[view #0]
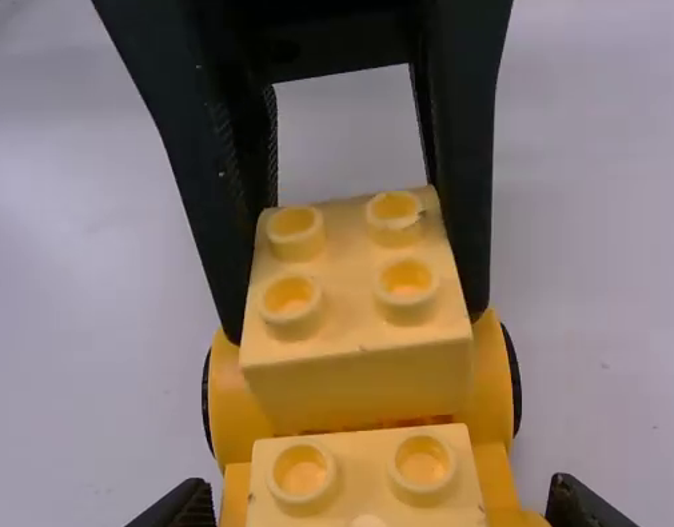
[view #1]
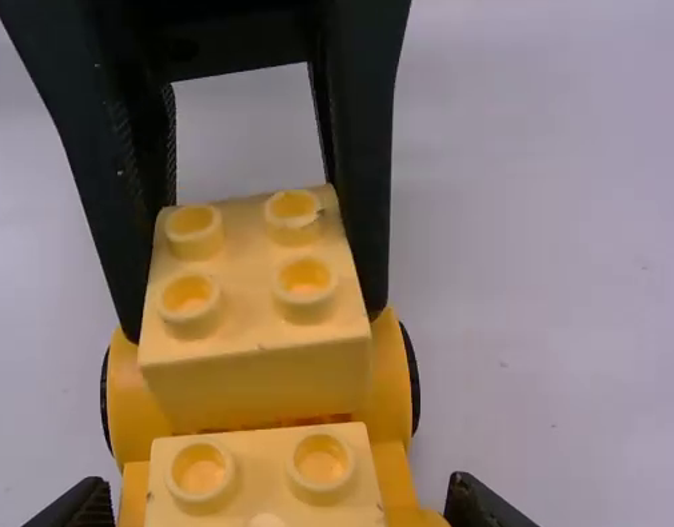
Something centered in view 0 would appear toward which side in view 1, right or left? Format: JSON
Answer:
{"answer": "left"}
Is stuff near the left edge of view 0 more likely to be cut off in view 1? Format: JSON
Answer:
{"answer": "yes"}
